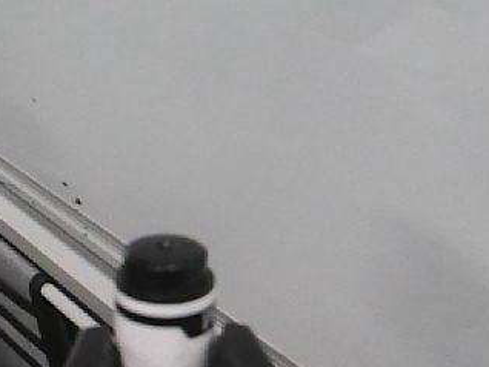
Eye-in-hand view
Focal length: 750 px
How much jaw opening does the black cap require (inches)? 0.5 in
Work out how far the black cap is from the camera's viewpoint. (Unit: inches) 4.1 in
